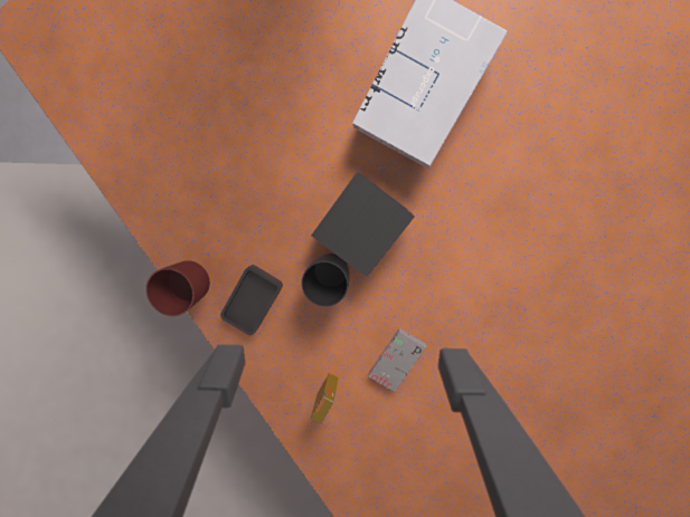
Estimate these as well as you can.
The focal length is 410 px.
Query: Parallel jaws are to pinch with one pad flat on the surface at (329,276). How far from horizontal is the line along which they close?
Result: 90°
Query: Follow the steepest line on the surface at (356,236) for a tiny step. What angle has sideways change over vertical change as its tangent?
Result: 90°
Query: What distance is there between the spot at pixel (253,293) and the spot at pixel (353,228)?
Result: 151 millimetres
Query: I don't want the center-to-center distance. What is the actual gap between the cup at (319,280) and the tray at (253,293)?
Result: 37 millimetres
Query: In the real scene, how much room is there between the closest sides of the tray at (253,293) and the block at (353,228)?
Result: 74 millimetres
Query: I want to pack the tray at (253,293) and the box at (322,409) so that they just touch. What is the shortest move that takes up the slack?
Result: 99 millimetres
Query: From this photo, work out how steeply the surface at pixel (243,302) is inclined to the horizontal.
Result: 0°
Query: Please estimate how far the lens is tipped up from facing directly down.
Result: 12°
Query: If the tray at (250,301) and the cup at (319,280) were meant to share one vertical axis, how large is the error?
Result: 99 millimetres
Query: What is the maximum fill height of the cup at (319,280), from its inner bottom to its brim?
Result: 56 millimetres
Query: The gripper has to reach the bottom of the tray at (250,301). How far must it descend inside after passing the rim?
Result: 8 millimetres
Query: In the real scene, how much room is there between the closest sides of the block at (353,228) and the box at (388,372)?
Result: 80 millimetres
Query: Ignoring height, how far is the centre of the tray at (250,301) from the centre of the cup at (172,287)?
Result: 78 millimetres
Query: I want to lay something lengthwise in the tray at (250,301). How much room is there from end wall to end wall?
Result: 67 millimetres
